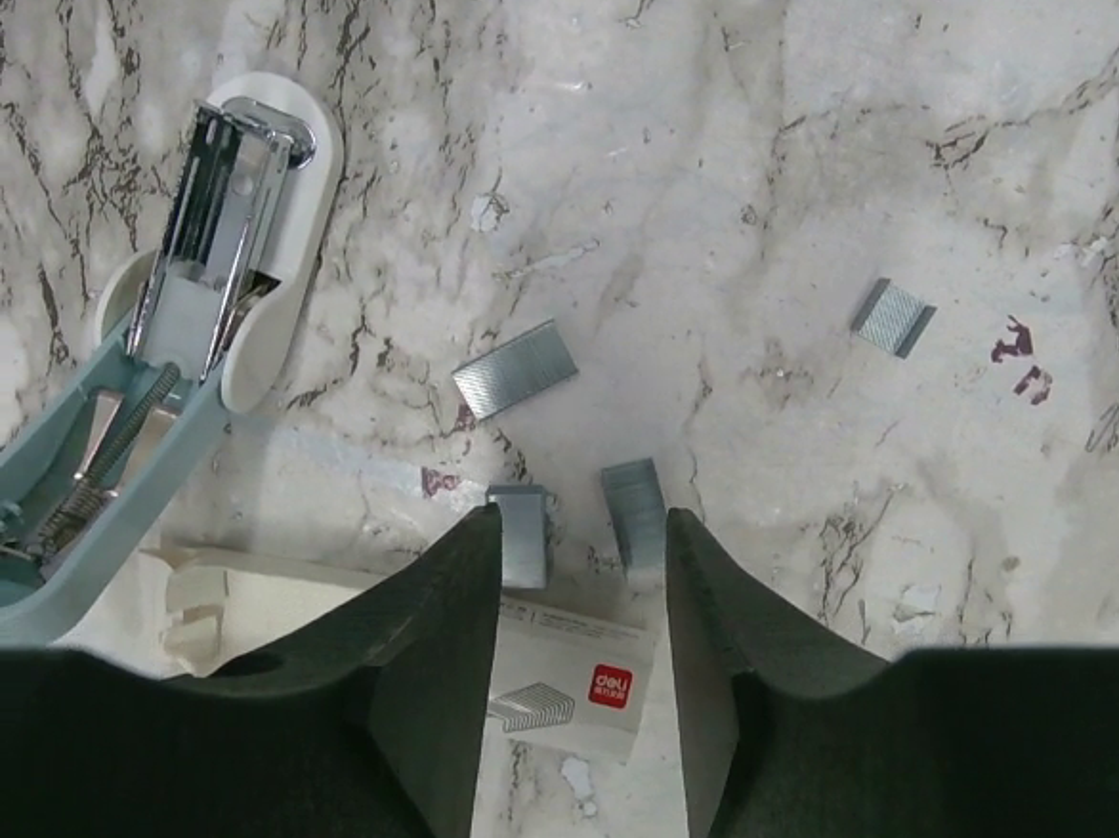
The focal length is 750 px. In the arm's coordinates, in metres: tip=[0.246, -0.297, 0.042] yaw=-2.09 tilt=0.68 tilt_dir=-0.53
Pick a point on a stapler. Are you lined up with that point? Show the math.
Stapler: pixel (197, 317)
Going straight down, the gripper lands at: (587, 488)
Offset right in the picture ≈ -0.076 m
Offset up in the picture ≈ 0.042 m
Picture right, in the arm's axes = (cos(yaw), sin(yaw)) = (cos(-2.09), sin(-2.09)) = (-0.496, -0.868)
Picture up, in the arm's axes = (-sin(yaw), cos(yaw)) = (0.868, -0.496)
Move = offset right × picture right + offset up × picture up = -0.076 × (-0.496, -0.868) + 0.042 × (0.868, -0.496) = (0.074, 0.045) m
Goal = tip + move = (0.246, -0.297) + (0.074, 0.045) = (0.320, -0.252) m
Distance to move = √(0.074² + 0.045²) = 0.087 m
Lined up (within 0.02 m)? 0.087 ≥ 0.02, so no
